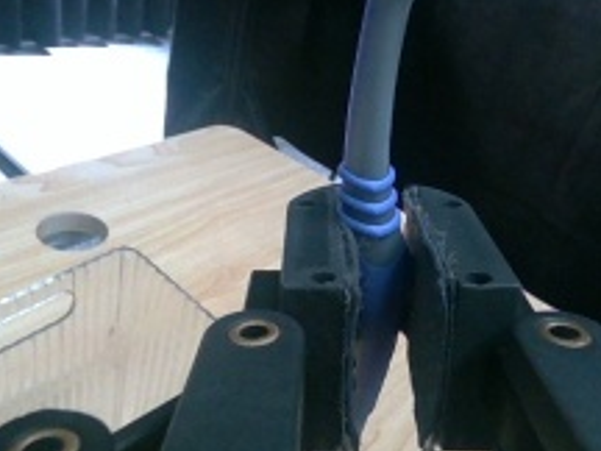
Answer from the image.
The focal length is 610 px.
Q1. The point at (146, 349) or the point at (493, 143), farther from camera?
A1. point at (493, 143)

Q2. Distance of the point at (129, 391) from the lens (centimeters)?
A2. 29

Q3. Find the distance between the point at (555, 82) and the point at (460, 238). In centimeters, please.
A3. 124

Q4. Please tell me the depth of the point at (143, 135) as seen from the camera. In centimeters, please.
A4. 186

